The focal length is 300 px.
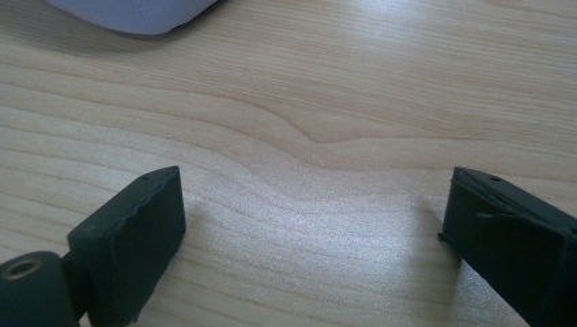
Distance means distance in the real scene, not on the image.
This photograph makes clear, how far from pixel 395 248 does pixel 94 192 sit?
4.24 inches

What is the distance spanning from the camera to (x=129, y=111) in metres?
0.123

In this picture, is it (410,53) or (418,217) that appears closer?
(418,217)

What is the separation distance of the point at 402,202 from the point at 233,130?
2.74 inches

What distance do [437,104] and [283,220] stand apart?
0.269 ft

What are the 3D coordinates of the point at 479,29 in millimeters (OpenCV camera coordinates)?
(96, -67, 147)

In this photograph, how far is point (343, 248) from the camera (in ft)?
0.322

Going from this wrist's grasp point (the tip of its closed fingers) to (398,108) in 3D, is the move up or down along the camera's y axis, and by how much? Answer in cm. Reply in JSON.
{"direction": "up", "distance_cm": 3.0}

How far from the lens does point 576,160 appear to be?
4.45 inches

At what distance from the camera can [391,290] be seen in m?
0.092

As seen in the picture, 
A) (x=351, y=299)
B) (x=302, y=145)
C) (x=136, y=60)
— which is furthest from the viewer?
(x=136, y=60)

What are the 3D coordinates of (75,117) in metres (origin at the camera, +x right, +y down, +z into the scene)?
(-0.088, -0.019, 0.122)

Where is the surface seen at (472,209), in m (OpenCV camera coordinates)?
(0.047, 0.012, 0.074)

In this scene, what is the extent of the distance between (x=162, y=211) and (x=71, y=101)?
88mm

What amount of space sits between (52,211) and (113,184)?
0.071 ft

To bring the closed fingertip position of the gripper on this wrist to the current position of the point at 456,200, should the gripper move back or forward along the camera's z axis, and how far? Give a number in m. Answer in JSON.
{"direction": "back", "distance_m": 0.032}

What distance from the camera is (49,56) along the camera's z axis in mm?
138

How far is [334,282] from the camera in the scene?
93mm

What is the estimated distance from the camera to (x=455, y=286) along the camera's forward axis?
0.093 metres

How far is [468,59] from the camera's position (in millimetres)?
137

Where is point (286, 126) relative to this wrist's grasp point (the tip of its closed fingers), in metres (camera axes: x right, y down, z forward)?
(-0.009, -0.022, 0.007)

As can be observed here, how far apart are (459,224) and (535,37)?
4.95 inches

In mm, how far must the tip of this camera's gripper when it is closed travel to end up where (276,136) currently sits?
22

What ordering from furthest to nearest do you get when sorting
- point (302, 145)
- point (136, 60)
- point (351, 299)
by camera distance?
point (136, 60), point (302, 145), point (351, 299)

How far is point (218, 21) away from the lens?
0.489 ft

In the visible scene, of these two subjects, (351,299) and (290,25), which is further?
(290,25)

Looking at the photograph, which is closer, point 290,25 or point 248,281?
point 248,281
